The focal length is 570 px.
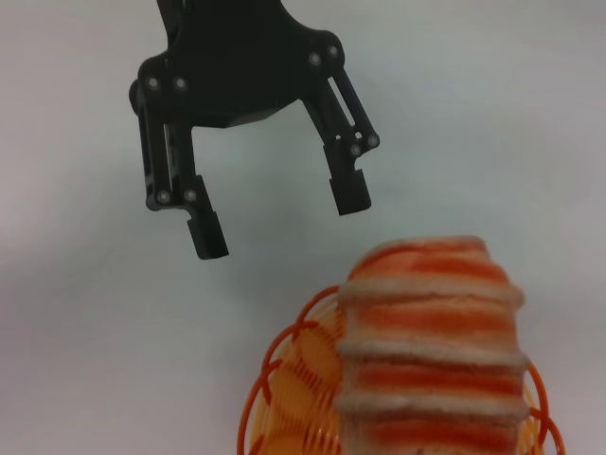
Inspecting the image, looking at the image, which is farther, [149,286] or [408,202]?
[408,202]

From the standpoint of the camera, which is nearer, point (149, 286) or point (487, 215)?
point (149, 286)

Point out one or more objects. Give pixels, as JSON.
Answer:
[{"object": "long bread", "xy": [431, 355]}]

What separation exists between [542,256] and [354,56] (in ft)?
0.659

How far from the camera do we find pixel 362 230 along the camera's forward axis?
351mm

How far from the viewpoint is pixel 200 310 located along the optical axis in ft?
1.027

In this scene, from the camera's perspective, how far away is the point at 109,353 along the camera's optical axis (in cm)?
29.6

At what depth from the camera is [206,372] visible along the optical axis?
29.5 cm

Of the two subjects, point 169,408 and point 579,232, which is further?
point 579,232

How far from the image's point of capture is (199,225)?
8.22 inches

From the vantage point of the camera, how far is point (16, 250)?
1.059ft

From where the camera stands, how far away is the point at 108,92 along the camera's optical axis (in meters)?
0.393

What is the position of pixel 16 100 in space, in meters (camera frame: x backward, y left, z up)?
(-0.382, 0.193, 0.085)

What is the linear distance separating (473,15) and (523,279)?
0.244m

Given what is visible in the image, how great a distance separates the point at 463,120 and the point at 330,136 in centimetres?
20.7

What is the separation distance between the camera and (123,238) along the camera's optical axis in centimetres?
33.3

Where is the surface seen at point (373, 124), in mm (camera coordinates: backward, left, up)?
(-400, -45, 73)

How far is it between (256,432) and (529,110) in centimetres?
30.7
